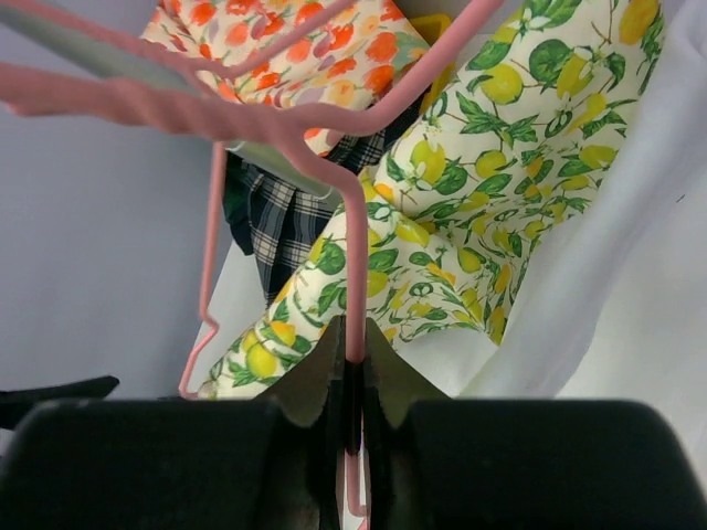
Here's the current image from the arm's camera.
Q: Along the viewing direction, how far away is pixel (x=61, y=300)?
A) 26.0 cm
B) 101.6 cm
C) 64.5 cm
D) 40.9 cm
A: C
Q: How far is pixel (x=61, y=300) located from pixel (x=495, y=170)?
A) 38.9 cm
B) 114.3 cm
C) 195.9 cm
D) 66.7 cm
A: D
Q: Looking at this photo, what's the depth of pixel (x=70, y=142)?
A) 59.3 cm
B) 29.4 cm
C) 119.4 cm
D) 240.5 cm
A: A
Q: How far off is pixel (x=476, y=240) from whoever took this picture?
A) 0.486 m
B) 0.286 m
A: B
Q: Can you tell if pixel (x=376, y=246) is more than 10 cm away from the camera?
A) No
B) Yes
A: B
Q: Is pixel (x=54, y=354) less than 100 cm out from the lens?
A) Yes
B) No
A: A
